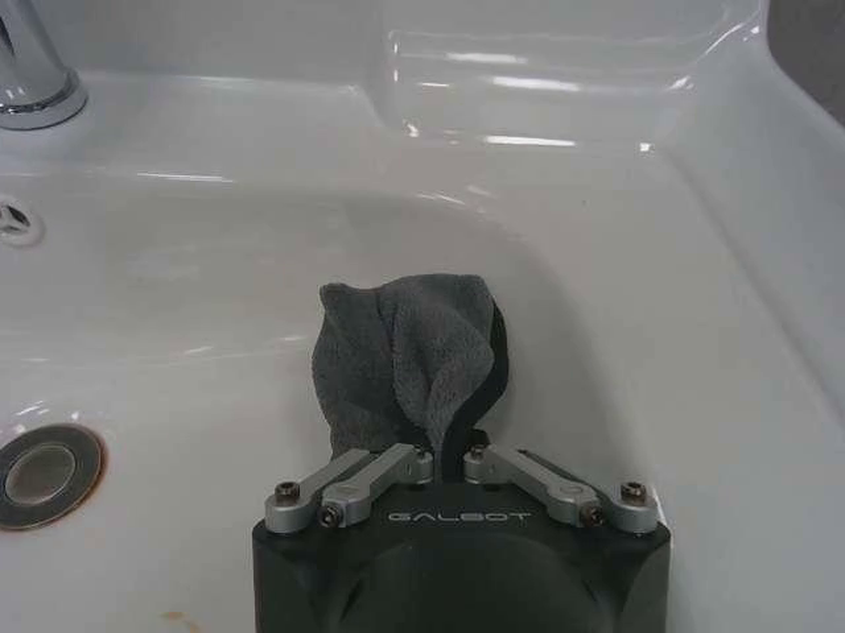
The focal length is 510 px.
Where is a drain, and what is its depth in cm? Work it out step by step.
Position in the image: (50, 467)
Opposite edges: (52, 426), (52, 520)
Size in pixels = 520 − 426 = 94 px
Physical size ≈ 5.3 cm
Distance = focal length × physical size / size in pixels = 510 × 5.3 / 94 = 28.8 cm
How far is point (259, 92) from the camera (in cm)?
30.0
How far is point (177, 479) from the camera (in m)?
0.278
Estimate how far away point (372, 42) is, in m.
0.286
